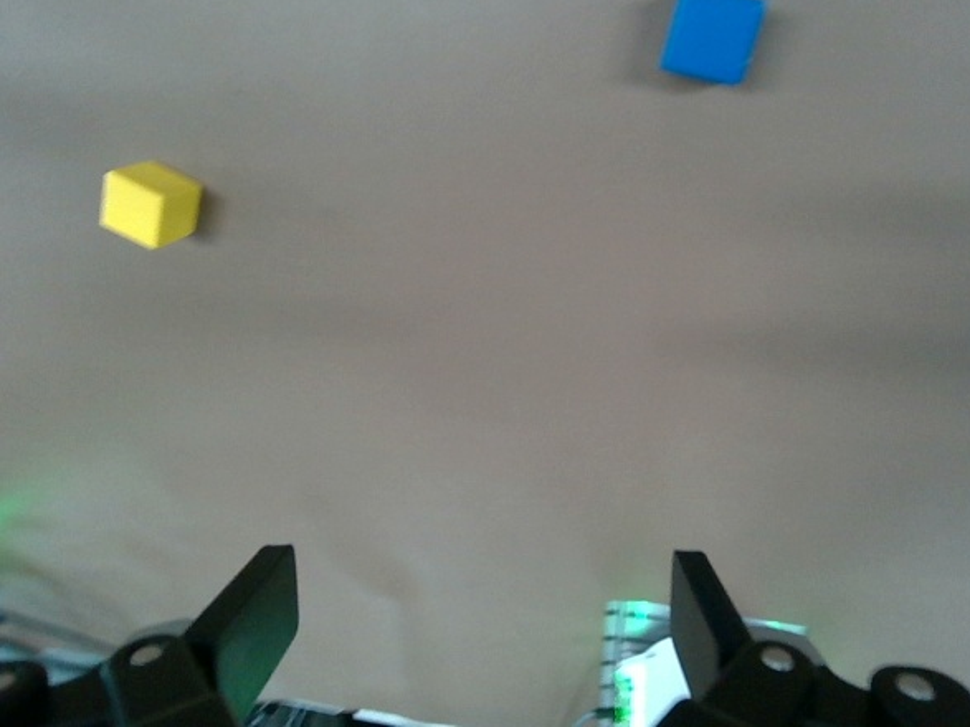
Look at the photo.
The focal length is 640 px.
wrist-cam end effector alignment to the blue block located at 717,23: 0.13 meters to the right, 0.22 meters up.
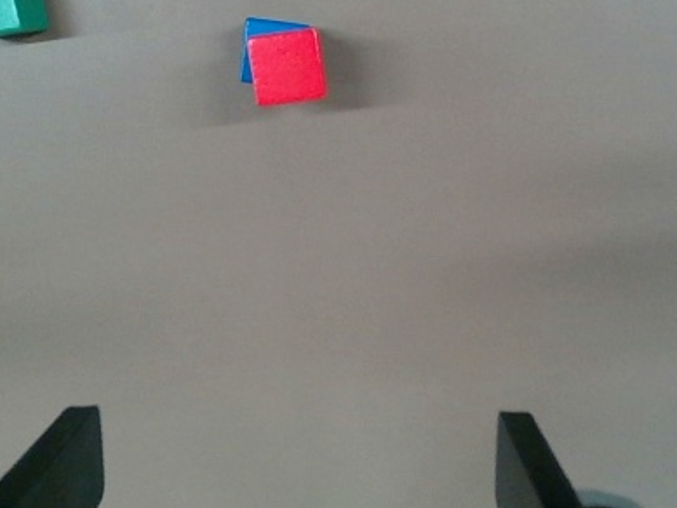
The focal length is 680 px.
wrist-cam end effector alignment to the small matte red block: 0.03 meters to the left, 0.11 meters up.
